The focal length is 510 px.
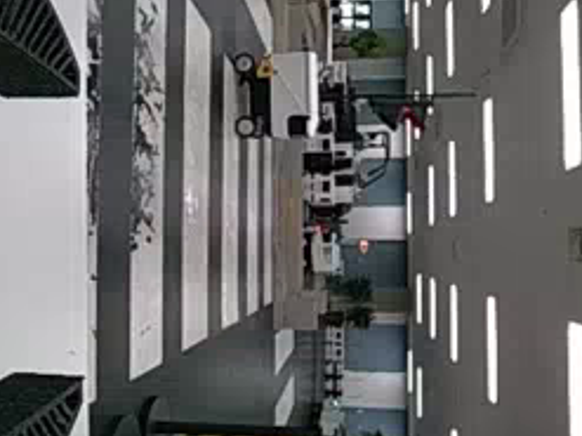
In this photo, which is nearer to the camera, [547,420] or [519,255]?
[547,420]

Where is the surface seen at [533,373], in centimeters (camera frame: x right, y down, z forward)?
(223.2, 143.7, 473.7)

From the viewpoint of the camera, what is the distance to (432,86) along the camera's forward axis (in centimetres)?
1020.5

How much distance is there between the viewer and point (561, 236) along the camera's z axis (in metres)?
4.138

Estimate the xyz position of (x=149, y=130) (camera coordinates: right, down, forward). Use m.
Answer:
(-0.733, -0.450, 2.634)

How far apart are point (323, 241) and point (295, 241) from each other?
4.638ft

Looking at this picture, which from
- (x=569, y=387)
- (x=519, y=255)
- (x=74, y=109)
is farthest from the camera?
(x=519, y=255)

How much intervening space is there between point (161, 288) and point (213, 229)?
105.5cm

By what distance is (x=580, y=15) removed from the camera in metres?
3.866

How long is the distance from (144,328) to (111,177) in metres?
0.808

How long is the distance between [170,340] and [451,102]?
7051 millimetres

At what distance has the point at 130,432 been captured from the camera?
7.452ft

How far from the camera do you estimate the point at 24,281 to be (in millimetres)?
474

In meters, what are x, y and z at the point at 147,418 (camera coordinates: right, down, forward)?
(-0.723, 1.008, 2.510)

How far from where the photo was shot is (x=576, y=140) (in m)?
3.865

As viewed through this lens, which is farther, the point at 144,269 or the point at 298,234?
the point at 298,234

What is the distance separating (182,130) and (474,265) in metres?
5.179

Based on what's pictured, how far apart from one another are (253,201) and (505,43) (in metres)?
3.140

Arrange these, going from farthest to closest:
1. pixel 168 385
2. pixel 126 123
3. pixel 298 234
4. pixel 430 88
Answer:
pixel 430 88, pixel 298 234, pixel 168 385, pixel 126 123

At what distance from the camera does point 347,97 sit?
9.088 m

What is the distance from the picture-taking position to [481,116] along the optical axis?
6760mm

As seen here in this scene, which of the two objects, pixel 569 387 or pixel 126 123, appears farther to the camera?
pixel 569 387

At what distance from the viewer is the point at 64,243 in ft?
1.771
